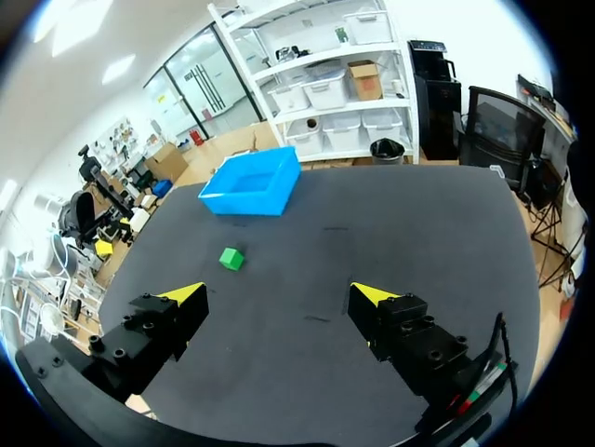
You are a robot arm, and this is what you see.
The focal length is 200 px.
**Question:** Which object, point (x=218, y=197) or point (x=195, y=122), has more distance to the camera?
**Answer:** Point (x=195, y=122).

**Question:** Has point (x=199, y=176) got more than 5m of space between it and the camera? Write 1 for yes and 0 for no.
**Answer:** 0

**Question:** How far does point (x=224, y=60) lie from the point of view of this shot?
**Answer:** Around 2.56m.

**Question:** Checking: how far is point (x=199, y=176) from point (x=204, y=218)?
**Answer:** About 2.47m.

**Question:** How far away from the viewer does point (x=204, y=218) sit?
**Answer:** Depth: 0.53m.

